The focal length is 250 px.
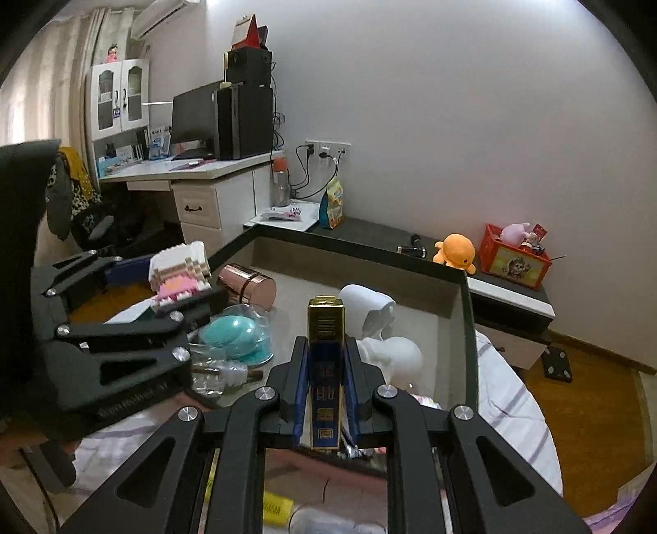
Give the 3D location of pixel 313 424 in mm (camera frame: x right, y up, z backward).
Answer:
(-4, -69, -108)

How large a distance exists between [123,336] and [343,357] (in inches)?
3.93

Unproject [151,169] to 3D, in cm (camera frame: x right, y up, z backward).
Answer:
(-100.0, 65.6, -112.1)

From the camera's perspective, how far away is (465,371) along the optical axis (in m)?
0.172

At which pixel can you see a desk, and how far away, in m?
[185,169], 0.939 m

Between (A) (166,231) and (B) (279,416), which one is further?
(A) (166,231)

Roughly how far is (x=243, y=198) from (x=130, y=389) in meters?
1.130

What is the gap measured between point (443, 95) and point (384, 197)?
60.2 cm

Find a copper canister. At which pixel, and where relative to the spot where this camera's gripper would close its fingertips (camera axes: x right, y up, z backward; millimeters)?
(246, 286), offset (-76, 32, -114)

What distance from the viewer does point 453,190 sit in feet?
3.327

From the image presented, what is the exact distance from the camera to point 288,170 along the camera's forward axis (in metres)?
1.267

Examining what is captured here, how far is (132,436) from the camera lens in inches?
5.43

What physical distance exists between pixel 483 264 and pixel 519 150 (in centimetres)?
57.3

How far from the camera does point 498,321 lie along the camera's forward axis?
0.857 m

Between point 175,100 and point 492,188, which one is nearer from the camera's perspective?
point 492,188

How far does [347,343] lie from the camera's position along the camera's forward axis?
0.110 meters

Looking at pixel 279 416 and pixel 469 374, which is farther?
pixel 469 374

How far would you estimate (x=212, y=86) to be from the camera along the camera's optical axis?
1.000 metres

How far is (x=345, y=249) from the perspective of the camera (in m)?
0.303
